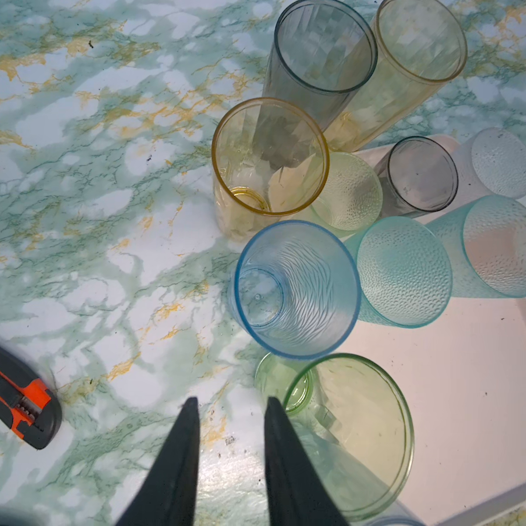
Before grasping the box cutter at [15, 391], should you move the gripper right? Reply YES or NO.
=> NO
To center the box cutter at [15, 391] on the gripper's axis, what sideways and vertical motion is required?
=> 189 mm left, then 139 mm down
